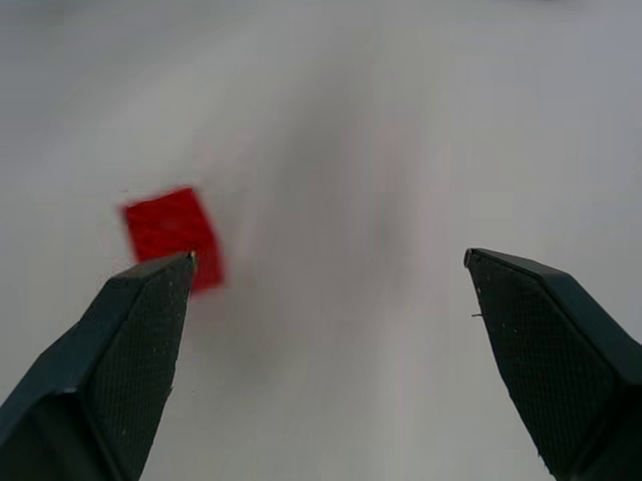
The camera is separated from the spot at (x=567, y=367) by 0.064 metres.
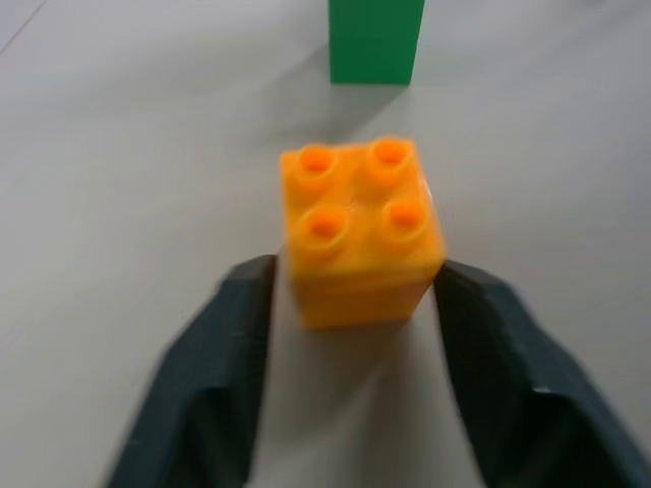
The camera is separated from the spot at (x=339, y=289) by 0.086 metres.
